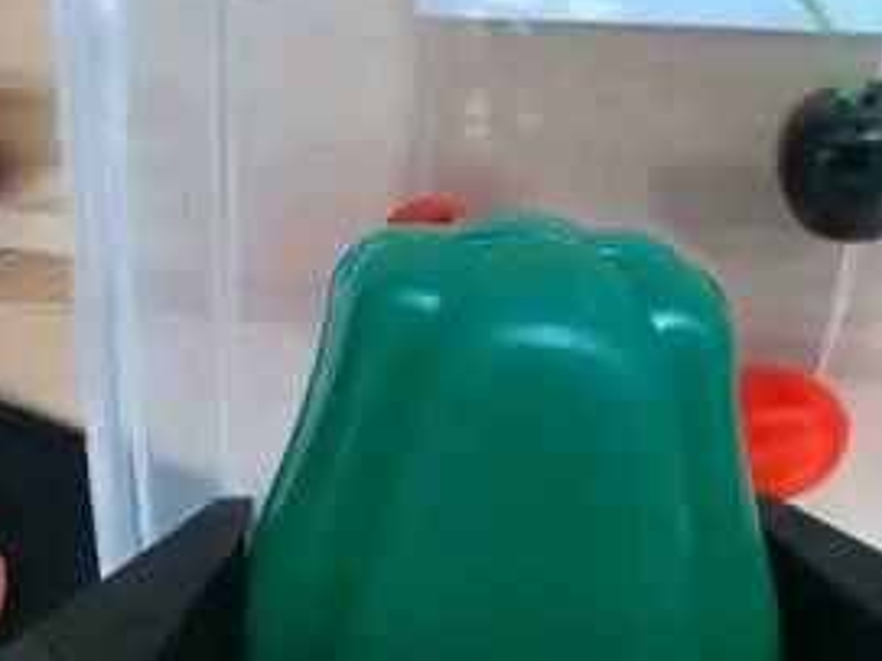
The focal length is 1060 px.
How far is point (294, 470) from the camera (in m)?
0.088
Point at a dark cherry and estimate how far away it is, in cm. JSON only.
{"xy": [860, 154], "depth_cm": 15.9}
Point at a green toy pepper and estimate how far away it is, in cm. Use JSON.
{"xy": [509, 532], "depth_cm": 7.8}
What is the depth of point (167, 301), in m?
0.227
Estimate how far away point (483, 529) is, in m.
0.078
